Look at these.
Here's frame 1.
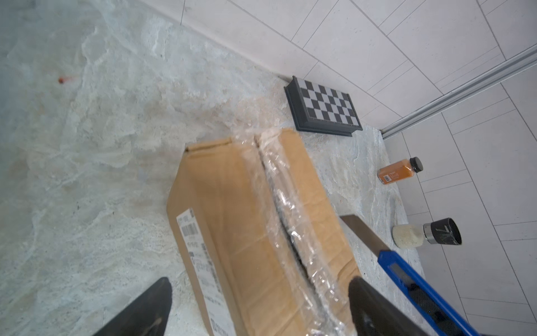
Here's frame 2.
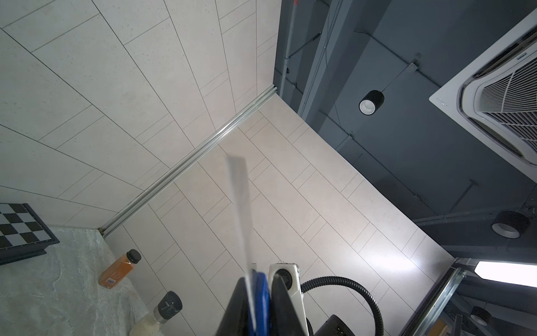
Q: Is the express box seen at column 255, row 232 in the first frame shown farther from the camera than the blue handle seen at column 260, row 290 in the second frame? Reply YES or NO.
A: YES
